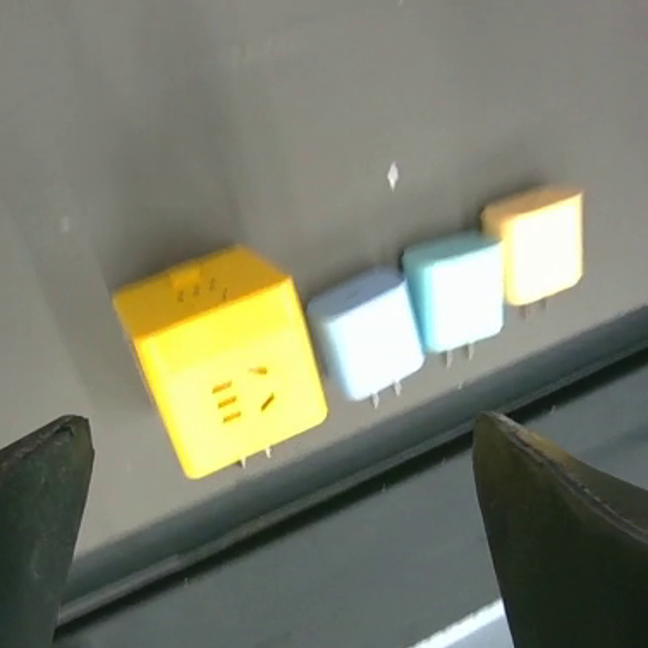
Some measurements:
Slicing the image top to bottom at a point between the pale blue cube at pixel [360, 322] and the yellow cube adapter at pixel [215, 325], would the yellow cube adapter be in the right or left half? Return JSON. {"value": "left"}
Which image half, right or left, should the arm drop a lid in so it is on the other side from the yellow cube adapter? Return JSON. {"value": "right"}
